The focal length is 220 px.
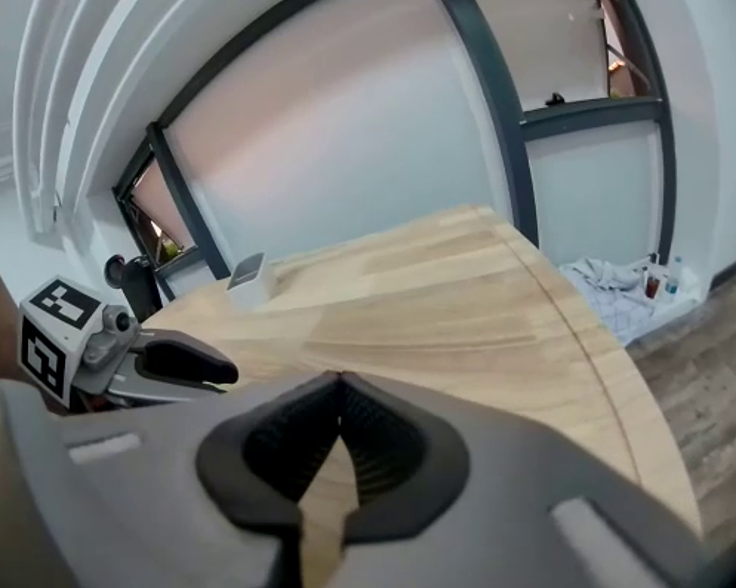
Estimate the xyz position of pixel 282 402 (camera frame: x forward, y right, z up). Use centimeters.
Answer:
(7.5, -3.0, -4.0)

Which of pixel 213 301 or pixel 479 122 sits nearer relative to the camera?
pixel 213 301

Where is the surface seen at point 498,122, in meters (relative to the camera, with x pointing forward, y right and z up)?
(0.642, 0.515, 0.620)

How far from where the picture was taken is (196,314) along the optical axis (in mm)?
574

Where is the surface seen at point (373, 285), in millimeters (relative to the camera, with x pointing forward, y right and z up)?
(371, 10, 14)

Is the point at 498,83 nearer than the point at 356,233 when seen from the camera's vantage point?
Yes

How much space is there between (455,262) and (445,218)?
24.2cm

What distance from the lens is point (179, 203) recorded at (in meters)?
1.05

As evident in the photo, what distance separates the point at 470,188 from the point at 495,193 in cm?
11.7

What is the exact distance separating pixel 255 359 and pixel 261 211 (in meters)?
1.07

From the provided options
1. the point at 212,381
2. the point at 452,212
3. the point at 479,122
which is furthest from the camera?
the point at 479,122

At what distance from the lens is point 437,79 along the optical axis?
0.64 m

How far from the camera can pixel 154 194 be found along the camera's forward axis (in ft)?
3.91

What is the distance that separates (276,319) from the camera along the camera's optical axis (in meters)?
0.38

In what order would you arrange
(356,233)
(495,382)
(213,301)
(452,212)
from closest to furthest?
(495,382) → (452,212) → (213,301) → (356,233)

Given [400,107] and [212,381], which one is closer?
[212,381]

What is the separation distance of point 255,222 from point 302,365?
3.836ft

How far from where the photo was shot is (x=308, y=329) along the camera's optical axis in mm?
324

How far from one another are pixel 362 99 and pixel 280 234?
2.656ft

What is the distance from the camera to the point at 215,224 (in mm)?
1210

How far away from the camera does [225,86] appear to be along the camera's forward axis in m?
0.71

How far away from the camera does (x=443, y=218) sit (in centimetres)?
53.3

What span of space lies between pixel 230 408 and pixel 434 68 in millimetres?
1115
